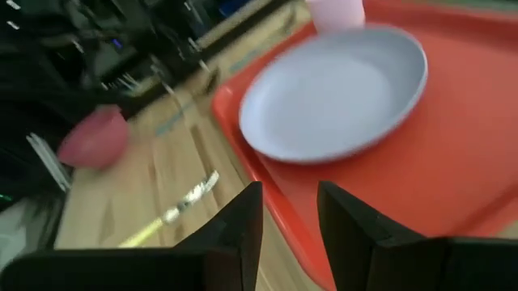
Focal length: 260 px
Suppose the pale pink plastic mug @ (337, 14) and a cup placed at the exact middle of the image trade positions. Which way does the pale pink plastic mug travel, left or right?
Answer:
left
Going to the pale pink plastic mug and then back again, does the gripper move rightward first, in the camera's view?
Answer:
yes
